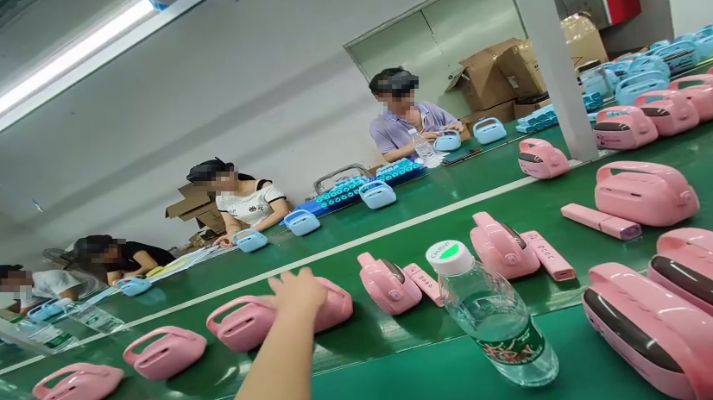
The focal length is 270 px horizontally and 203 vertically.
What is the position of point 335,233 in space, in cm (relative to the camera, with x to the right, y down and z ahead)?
(-8.1, 17.9, 109.9)

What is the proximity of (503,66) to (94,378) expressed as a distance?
328.4cm

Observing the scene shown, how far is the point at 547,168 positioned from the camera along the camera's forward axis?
1.906ft

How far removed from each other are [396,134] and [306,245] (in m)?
0.881

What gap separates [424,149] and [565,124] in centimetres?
59.6

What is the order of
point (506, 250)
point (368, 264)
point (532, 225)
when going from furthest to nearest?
point (532, 225) → point (368, 264) → point (506, 250)

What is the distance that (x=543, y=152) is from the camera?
57.3cm

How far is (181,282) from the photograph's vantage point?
187.4cm

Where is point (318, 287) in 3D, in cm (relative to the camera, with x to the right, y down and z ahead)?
(-5.3, 17.1, 40.2)

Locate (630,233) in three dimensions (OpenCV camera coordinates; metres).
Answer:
(0.404, 0.066, 0.362)

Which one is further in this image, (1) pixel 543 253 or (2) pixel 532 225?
(2) pixel 532 225

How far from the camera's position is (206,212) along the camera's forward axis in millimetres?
3904

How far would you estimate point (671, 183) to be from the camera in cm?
31.8

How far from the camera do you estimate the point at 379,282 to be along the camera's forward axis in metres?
0.403

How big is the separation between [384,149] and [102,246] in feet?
7.161

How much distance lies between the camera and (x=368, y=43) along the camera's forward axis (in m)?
2.713

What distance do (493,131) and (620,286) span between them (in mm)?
1039

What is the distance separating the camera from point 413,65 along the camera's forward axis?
2889 millimetres

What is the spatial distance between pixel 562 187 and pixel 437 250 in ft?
1.788

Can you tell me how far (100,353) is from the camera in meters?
1.131

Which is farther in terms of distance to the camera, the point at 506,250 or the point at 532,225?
the point at 532,225

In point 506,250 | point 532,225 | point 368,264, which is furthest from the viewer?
point 532,225
